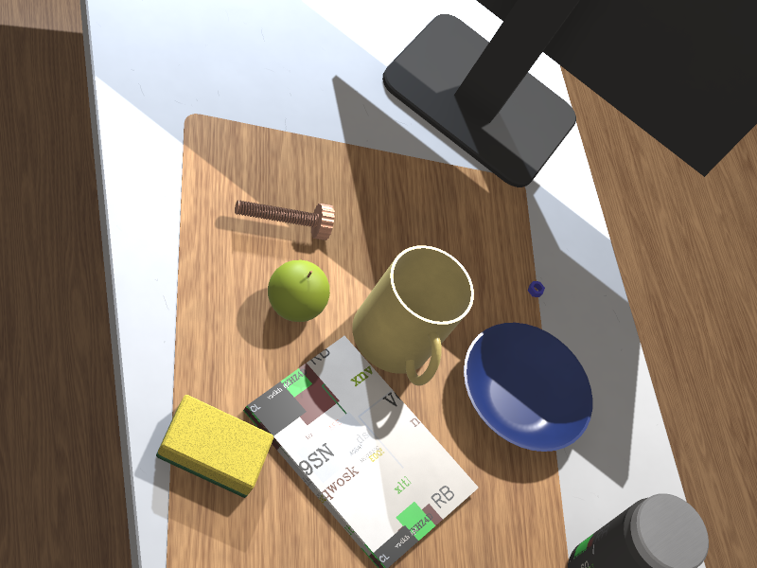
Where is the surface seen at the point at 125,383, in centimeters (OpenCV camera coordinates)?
(-24.3, 9.6, 134.2)

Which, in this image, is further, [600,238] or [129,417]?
[600,238]

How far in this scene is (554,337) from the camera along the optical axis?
5.001 feet

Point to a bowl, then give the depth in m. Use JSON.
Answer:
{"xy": [528, 386], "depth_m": 1.512}

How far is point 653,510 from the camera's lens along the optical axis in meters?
1.32

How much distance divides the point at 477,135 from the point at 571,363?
12.33 inches

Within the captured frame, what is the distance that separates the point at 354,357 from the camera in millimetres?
1440

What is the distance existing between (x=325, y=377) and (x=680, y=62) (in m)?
0.52

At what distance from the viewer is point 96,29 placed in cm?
154.7

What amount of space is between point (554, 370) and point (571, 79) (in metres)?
1.37

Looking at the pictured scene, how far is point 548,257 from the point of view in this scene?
162.3 centimetres

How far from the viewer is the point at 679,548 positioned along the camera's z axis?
51.55 inches

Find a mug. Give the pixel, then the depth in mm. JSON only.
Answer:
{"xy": [402, 329], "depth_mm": 1395}

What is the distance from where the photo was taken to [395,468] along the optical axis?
1.39 m

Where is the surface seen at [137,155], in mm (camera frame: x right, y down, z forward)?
(-255, -136, 1482)

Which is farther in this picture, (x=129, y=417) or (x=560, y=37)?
(x=560, y=37)

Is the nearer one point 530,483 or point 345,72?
point 530,483

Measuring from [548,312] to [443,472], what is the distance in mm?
265

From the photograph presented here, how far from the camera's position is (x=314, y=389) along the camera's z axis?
4.603ft
